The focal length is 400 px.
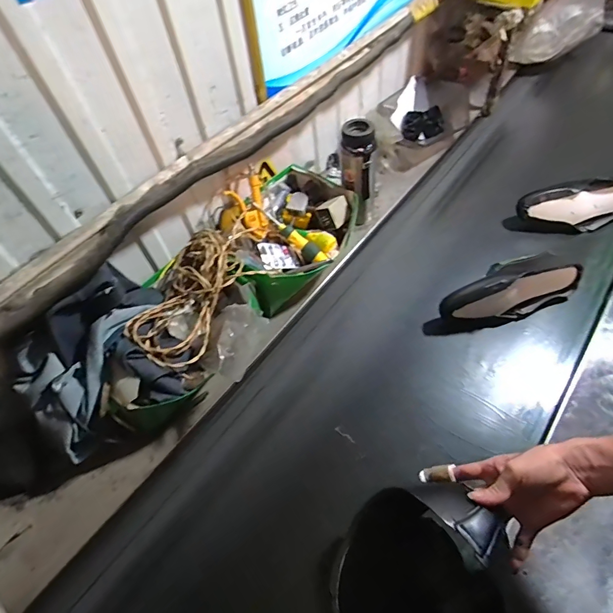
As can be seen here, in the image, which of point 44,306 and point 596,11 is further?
point 596,11

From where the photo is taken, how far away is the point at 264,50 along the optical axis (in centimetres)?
75.9

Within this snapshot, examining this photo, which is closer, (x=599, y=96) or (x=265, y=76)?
(x=265, y=76)

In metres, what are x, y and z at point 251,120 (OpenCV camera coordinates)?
(-0.109, -0.365, 0.786)

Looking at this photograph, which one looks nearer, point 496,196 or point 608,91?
point 496,196

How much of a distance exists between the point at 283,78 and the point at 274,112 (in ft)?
0.259

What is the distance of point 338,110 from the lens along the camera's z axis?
3.555 feet

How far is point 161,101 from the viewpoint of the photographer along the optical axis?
2.107ft

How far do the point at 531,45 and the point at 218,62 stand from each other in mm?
1161

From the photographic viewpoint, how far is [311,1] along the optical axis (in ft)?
2.583

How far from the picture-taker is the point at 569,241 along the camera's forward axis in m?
0.962

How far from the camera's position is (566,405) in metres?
0.685

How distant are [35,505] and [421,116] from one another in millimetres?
1345

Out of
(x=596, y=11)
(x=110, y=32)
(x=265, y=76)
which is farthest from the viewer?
(x=596, y=11)

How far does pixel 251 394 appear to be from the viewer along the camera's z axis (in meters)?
0.809

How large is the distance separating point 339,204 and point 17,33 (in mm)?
635

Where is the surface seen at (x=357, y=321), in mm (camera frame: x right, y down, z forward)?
(113, 33, 893)

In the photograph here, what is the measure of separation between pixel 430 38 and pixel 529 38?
32.7 centimetres

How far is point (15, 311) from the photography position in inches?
22.21

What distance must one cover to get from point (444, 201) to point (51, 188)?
0.974 meters

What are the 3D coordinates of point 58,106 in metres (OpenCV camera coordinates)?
(-0.324, -0.262, 0.522)

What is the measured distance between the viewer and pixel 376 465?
0.693m

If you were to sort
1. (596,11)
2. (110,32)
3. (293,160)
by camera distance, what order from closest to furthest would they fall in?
(110,32) → (293,160) → (596,11)
